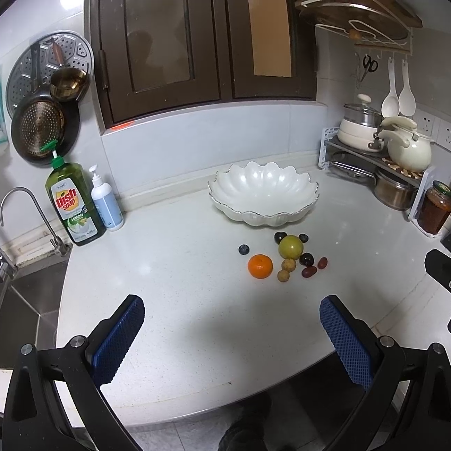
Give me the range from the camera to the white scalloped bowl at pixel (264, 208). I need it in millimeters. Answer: 553mm.
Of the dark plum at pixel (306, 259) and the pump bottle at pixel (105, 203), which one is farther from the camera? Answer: The pump bottle.
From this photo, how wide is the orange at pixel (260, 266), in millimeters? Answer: 47mm.
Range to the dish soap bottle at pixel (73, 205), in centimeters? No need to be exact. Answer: 42cm.
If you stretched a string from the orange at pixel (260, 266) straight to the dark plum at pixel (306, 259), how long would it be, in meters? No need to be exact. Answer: 0.09m.
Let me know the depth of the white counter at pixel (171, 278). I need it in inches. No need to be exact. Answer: 16in.
